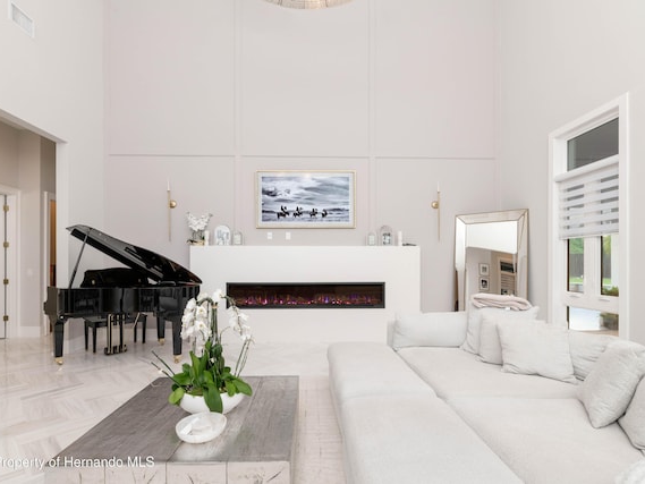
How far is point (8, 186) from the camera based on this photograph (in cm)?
554

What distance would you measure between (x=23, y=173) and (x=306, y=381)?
209 inches

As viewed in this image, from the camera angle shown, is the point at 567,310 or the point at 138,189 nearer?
the point at 567,310

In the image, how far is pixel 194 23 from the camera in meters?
5.75

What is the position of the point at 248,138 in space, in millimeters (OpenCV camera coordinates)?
(-1092, -1522, 5825)

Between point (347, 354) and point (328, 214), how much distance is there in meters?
3.06

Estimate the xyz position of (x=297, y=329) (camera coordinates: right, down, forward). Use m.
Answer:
(-0.35, 1.21, 5.50)

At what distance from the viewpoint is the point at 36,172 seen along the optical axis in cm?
577

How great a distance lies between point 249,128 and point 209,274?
222 cm

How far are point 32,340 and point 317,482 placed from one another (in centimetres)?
524

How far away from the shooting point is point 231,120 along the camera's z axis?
5.81m

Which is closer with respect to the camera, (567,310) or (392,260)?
(567,310)

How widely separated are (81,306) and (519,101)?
19.3ft

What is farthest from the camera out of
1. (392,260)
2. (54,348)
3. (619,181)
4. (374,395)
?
(392,260)

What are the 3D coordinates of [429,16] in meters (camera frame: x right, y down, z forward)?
(1.59, -3.37, 5.98)

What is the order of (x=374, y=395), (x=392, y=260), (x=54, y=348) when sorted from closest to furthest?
1. (x=374, y=395)
2. (x=54, y=348)
3. (x=392, y=260)

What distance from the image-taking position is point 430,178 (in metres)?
6.00

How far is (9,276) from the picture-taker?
18.5ft

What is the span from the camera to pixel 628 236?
3.50 metres

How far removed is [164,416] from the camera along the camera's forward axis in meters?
2.04

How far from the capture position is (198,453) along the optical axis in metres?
1.66

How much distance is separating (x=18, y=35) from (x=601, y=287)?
644cm
